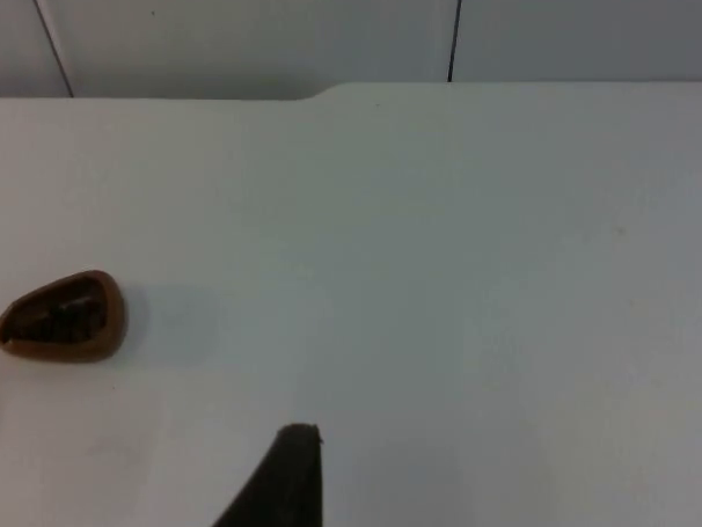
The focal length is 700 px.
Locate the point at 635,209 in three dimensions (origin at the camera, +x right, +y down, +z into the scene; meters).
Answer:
(0.249, -0.048, 0.626)

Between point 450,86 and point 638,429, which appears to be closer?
point 638,429

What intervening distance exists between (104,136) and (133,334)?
23.8 cm

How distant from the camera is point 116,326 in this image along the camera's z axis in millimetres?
529

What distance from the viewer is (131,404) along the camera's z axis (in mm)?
510

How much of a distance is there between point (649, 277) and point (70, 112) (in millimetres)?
561

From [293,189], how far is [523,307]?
0.230 metres

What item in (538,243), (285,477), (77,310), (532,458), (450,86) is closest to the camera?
(285,477)

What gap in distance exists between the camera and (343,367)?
1.730 ft

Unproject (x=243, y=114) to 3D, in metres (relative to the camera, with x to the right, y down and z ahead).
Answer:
(-0.107, -0.149, 0.709)

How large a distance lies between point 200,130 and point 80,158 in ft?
0.376

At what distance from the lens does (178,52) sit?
717 mm

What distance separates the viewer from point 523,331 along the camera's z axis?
21.49 inches

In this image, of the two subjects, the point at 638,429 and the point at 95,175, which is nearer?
the point at 638,429

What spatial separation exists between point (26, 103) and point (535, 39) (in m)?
0.510

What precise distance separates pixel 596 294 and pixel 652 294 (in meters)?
0.045

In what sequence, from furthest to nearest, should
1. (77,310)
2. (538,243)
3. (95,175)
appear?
1. (95,175)
2. (538,243)
3. (77,310)

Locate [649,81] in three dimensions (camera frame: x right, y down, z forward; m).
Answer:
(0.307, -0.187, 0.740)

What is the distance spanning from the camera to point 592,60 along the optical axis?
2.365 ft

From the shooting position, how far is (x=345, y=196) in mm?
638

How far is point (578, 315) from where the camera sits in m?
0.555

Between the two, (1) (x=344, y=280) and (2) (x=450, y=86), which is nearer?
(1) (x=344, y=280)

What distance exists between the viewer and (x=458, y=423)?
1.636 ft
